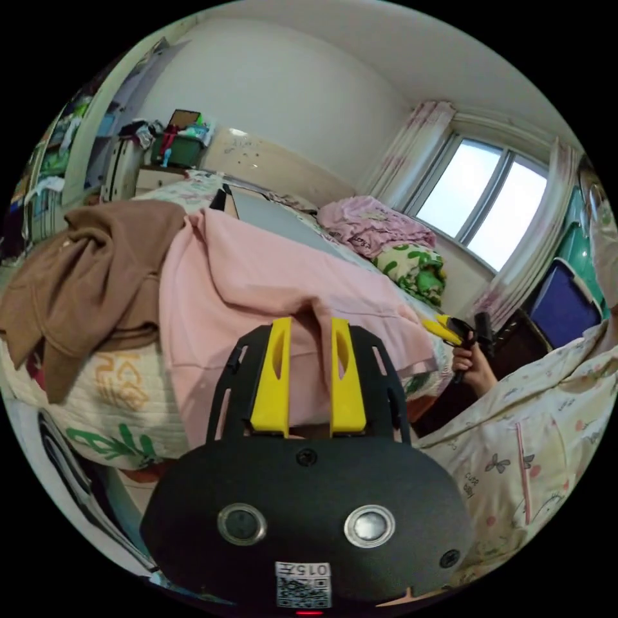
How far off is the spot at pixel 308,214 from whoever took this picture?

2.44 m

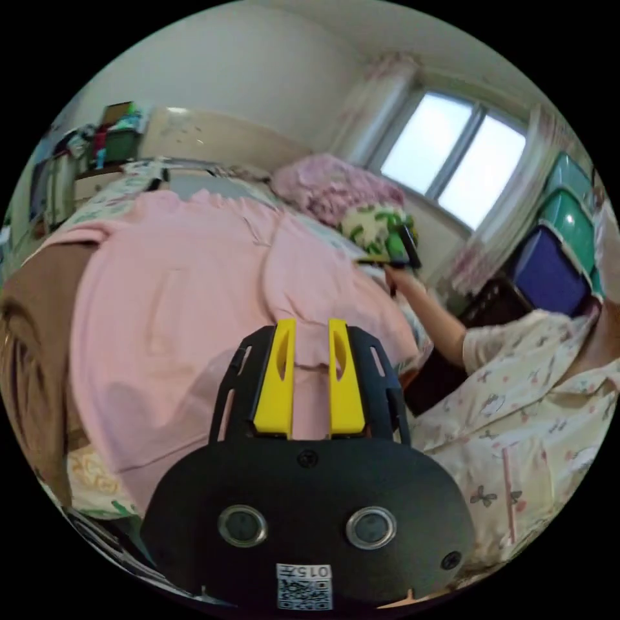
How far off is the spot at pixel 187,238 from whoever took this picture?

0.43 m

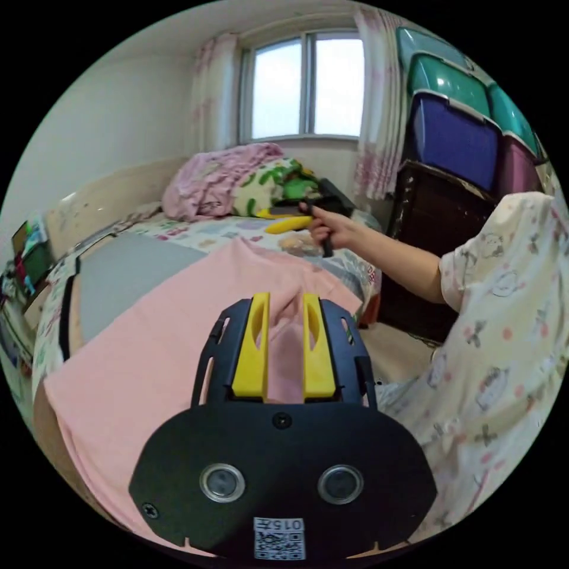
How far off is the spot at pixel 392,306 from whoever took this picture?

1.25 m

